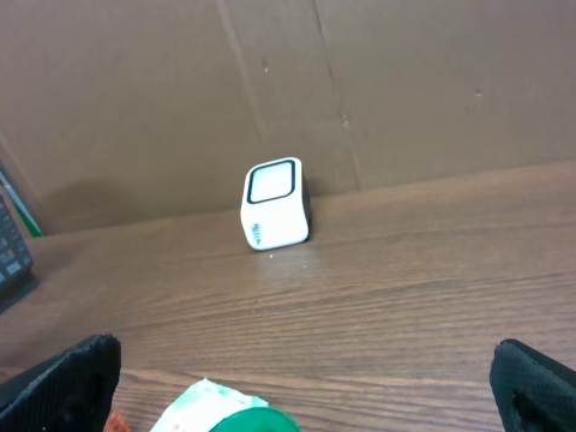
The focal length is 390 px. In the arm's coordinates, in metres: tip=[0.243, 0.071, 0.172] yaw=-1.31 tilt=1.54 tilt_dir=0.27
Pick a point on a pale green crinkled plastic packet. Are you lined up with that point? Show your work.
Pale green crinkled plastic packet: pixel (208, 402)
Spot straight below the gripper: below the image
Gap right in the image ~ -0.123 m
Gap up in the image ~ 0.130 m
Image right, in the arm's axes = (cos(yaw), sin(yaw)) = (cos(-1.31), sin(-1.31)) = (0.258, -0.966)
Image up, in the arm's axes = (-sin(yaw), cos(yaw)) = (0.966, 0.258)
Move = gap right * image right + gap up * image up = -0.123 * (0.258, -0.966) + 0.130 * (0.966, 0.258) = (0.094, 0.152) m
Goal = tip + move = (0.243, 0.071) + (0.094, 0.152) = (0.337, 0.223) m
Length of the move = sqrt(0.094**2 + 0.152**2) = 0.179 m
Lined up (within 0.02 m)? 0.179 >= 0.02, so no
